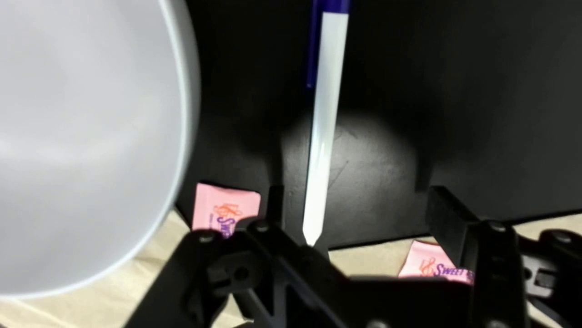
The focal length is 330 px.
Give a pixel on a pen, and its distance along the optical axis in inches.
(325, 119), 5.6 in
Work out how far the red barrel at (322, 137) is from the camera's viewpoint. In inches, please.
I can't spot any red barrel.
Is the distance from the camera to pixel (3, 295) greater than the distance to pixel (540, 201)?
No.
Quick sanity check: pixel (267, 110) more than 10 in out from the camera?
No.
